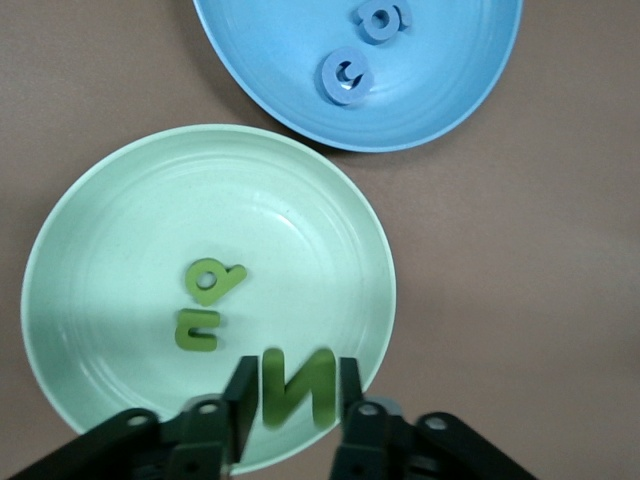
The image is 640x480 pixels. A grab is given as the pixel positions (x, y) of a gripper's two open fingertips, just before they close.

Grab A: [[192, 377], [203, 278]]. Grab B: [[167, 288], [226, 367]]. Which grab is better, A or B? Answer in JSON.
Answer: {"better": "B", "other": "blocked"}

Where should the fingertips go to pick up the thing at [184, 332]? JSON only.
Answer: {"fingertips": [[155, 324], [237, 333]]}

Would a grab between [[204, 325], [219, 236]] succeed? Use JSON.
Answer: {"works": false, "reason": "blocked"}

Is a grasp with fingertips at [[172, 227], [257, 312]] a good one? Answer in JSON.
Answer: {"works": true}

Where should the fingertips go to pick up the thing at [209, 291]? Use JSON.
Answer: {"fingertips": [[188, 241], [238, 303]]}

